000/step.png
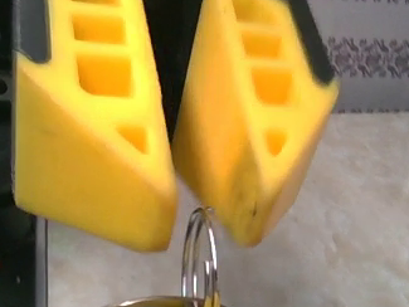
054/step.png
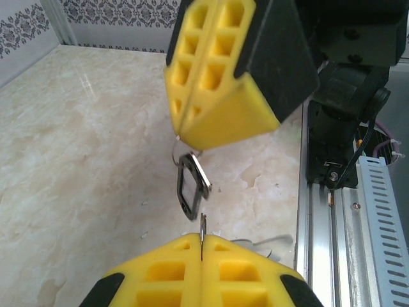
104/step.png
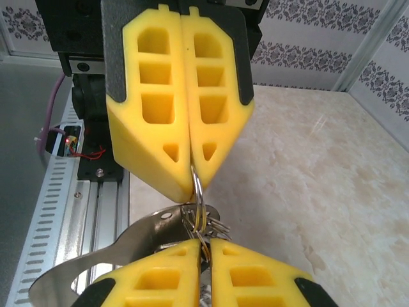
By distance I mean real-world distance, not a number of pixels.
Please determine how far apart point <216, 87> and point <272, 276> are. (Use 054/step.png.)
approximately 2.8 inches
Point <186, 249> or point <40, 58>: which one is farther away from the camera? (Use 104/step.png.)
point <40, 58>
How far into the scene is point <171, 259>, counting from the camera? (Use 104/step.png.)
approximately 2.9 inches
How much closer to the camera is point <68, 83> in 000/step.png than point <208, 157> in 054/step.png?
13.3 inches
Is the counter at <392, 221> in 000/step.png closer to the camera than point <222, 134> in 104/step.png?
no
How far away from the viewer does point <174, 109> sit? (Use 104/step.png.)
approximately 3.2 inches
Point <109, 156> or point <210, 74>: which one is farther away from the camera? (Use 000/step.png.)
point <210, 74>
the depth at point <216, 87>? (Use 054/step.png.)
approximately 4.0 inches
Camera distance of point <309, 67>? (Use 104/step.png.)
approximately 32.5 inches
